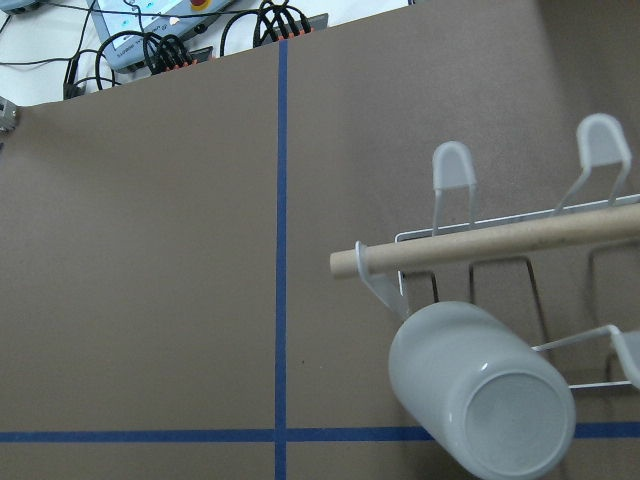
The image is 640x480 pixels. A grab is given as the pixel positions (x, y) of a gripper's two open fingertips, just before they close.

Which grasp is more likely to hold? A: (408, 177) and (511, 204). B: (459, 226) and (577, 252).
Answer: A

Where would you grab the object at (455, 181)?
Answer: [[419, 195], [495, 185]]

